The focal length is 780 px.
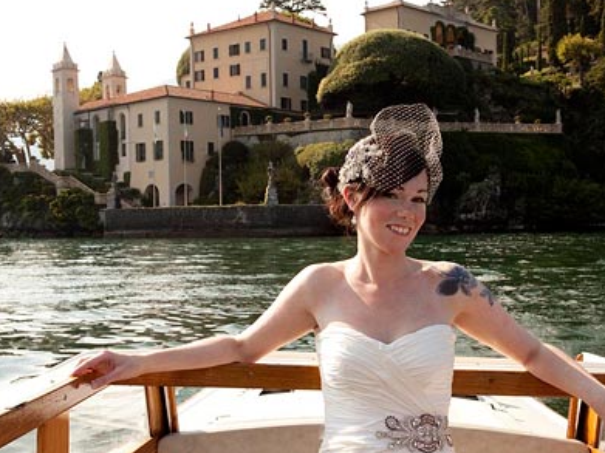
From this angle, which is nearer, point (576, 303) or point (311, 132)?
point (576, 303)

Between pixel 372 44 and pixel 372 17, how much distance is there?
42.4ft

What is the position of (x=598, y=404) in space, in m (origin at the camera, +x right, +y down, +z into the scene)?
(0.80, 0.48, 2.09)

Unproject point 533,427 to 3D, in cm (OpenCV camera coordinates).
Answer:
(97, 85, 326)

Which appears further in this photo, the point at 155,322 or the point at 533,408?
the point at 155,322

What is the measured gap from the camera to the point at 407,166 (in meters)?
2.18

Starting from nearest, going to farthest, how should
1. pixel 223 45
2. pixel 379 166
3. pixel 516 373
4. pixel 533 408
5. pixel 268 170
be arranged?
pixel 379 166 → pixel 516 373 → pixel 533 408 → pixel 268 170 → pixel 223 45

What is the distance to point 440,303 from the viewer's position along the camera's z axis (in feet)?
7.11

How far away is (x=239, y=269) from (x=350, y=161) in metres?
25.1

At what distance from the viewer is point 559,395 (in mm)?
2572

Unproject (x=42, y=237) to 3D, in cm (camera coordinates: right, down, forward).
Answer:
(-1873, 79, 5639)

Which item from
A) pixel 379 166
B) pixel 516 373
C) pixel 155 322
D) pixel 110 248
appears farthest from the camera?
pixel 110 248

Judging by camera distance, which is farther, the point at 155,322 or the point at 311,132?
the point at 311,132

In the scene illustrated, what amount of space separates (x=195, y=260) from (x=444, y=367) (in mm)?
30141

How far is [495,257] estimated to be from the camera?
98.9 ft

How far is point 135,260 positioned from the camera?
108 ft

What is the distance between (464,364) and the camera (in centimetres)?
276

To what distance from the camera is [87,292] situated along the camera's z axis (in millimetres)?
21595

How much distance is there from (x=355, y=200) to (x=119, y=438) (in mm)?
1386

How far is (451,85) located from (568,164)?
9.84 m

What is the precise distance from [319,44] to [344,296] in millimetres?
65079

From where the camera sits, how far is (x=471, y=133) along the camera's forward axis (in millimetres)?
53402

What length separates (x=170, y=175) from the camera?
2209 inches
